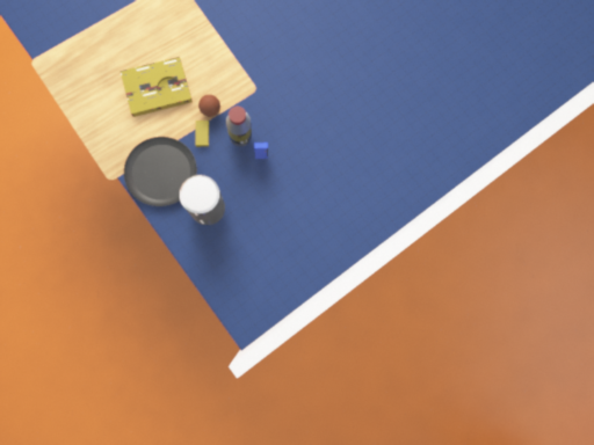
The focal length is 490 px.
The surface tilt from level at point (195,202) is 0°.
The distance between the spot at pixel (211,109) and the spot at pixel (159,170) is 15.4 cm.
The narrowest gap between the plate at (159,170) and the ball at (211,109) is 6.8 cm.
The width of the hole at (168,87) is 4.6 cm.
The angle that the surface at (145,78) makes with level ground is 0°.
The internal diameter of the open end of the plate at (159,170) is 13.5 cm.
